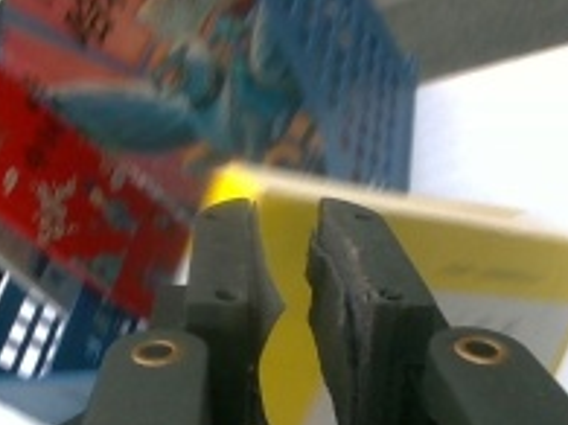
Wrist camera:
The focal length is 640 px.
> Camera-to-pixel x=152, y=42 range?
Around 31.1 centimetres
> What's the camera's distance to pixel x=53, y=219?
Around 35.4 centimetres
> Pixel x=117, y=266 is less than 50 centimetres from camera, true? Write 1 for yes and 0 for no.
1
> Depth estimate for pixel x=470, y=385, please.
Around 6.8 centimetres
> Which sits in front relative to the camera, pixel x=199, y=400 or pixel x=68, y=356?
Pixel x=199, y=400
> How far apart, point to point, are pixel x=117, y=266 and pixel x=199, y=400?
Around 33.8 centimetres
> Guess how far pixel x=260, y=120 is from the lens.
Around 36.5 centimetres
